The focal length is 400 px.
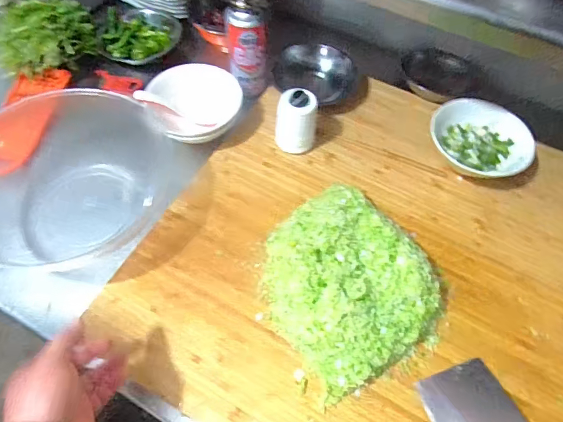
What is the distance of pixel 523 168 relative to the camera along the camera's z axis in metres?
0.596

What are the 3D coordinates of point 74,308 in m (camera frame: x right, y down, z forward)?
(-0.286, 0.135, 0.552)

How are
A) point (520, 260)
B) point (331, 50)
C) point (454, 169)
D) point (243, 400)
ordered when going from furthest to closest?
point (331, 50) > point (454, 169) > point (520, 260) > point (243, 400)

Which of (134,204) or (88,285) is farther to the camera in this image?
(134,204)

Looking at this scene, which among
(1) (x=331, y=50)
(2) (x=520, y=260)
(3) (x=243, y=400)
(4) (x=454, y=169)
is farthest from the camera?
(1) (x=331, y=50)

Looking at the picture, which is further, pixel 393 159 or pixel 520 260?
pixel 393 159

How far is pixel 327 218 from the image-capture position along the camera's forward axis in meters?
0.548

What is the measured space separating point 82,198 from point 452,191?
594mm

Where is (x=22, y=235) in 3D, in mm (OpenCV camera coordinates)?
(-392, 37, 602)

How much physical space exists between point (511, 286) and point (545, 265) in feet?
0.238

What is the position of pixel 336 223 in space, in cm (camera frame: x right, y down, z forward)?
(7.4, 1.7, 53.4)

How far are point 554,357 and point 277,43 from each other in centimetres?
77.0

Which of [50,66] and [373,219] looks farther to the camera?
[50,66]

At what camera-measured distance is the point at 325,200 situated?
0.584m

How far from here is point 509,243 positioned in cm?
59.6

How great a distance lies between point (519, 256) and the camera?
58.7 centimetres

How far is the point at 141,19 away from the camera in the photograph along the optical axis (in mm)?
805

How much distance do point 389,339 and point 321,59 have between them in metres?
0.500

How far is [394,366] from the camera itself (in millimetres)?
499

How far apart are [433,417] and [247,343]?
236 millimetres

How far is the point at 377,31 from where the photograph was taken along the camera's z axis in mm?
811

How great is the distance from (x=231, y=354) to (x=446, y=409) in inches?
10.43

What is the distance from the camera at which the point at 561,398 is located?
487 millimetres
